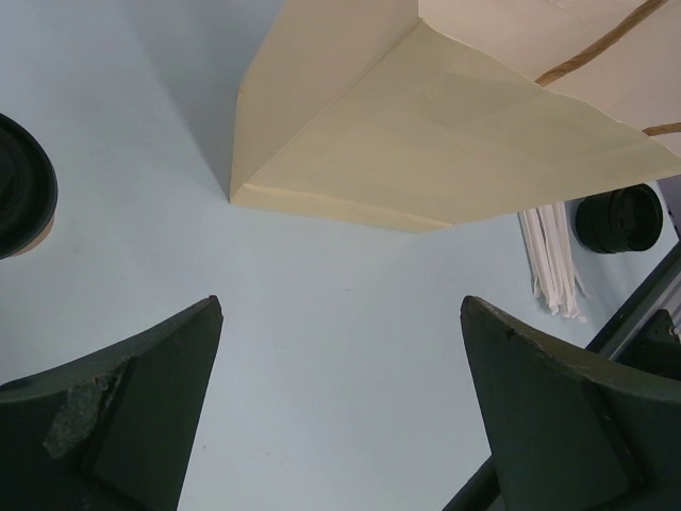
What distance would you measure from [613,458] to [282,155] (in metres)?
0.225

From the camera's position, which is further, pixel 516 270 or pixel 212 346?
pixel 516 270

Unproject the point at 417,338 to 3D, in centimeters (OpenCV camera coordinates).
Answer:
(7.8, 9.1, 44.1)

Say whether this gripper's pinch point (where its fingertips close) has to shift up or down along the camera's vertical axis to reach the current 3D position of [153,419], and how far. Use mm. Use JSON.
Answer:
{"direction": "down", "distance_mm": 23}

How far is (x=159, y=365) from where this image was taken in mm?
101

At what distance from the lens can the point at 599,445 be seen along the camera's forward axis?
0.069 meters

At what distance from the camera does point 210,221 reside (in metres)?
0.355

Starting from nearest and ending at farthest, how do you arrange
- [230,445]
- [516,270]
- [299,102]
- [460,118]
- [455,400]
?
[460,118]
[299,102]
[230,445]
[455,400]
[516,270]

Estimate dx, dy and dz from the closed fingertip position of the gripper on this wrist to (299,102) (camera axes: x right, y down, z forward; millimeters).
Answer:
(-23, -100, 79)

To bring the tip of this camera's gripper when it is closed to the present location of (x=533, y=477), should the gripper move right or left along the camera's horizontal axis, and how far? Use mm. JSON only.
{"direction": "right", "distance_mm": 45}

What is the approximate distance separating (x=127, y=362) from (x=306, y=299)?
300 millimetres

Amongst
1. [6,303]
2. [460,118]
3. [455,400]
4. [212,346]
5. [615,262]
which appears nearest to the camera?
[212,346]

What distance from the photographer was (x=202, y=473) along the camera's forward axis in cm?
32.9

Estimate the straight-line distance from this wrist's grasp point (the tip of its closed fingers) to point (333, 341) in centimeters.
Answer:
25.6

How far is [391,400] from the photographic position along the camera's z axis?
1.372 ft

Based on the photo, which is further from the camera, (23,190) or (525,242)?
(525,242)

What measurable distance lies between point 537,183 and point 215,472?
32.9 cm

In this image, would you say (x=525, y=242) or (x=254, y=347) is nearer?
(x=254, y=347)

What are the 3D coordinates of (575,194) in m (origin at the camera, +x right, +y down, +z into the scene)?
(0.160, -0.040, 0.285)

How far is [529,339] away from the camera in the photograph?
0.101 metres

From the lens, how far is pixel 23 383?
7.6 centimetres

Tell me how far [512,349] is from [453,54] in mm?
106

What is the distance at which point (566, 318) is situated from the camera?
55.5 cm

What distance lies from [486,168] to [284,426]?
0.895 feet

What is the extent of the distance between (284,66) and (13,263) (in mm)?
234

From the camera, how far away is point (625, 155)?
220 mm

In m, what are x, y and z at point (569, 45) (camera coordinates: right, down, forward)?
(0.163, -0.149, 0.298)
